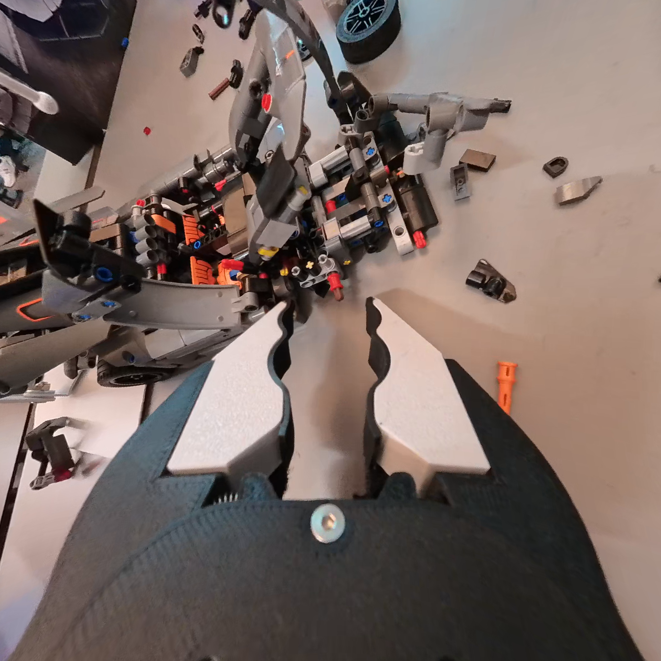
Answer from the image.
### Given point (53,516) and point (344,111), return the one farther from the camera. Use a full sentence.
Comparing point (53,516) with point (344,111), the object at greater depth is point (53,516).

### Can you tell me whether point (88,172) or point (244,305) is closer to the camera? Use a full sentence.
Comparing point (88,172) and point (244,305), the smaller distance from the camera belongs to point (244,305).

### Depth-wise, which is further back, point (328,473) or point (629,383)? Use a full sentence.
Of point (328,473) and point (629,383), the one farther from the camera is point (328,473).

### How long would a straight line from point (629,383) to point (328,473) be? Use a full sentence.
The direct distance between point (629,383) and point (328,473) works out to 13.6 cm.

